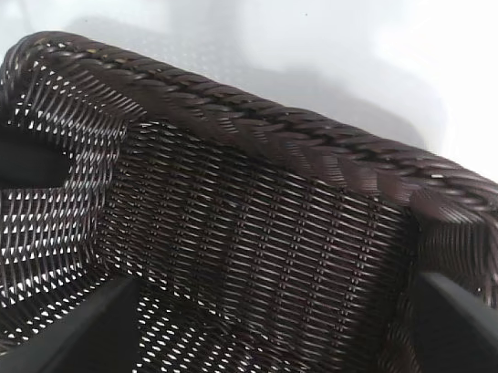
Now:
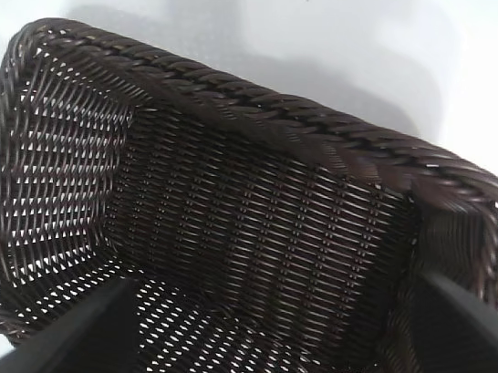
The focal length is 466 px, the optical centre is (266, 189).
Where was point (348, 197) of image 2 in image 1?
[346, 209]
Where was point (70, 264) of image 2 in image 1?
[61, 283]
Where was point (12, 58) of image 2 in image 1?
[7, 71]
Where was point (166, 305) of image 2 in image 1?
[162, 322]
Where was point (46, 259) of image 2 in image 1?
[36, 277]
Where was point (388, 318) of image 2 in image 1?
[387, 331]
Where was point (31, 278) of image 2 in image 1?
[21, 297]
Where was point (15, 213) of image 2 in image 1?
[6, 230]
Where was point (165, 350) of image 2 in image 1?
[163, 369]
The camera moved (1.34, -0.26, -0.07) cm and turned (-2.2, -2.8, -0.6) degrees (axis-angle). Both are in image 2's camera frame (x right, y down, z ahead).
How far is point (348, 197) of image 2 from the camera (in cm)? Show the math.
In image 1: (346, 209)
Lens distortion: small
Without the rotation = (346, 209) rotated by (2.2, 2.8, 0.6) degrees = (369, 192)
Parallax in x = 369 − 348 = 21 px
Pixels from centre = 369 − 266 = 103 px
Depth = (focal length × move right − pixels from centre × move ahead) ÷ parallax = (466 × 1.34 − 103 × (-0.07)) ÷ 21 = (624.44 − (-7.21)) ÷ 21 = 631.65 ÷ 21 = 30.1 cm
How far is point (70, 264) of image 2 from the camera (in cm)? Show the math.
In image 1: (61, 283)
Lens distortion: small
Without the rotation = (61, 283) rotated by (2.2, 2.8, 0.6) degrees = (88, 261)
Parallax in x = 88 − 70 = 18 px
Pixels from centre = 88 − 266 = -178 px
Depth = (focal length × move right − pixels from centre × move ahead) ÷ parallax = (466 × 1.34 − (-178) × (-0.07)) ÷ 18 = (624.44 − 12.46) ÷ 18 = 611.98 ÷ 18 = 34.0 cm
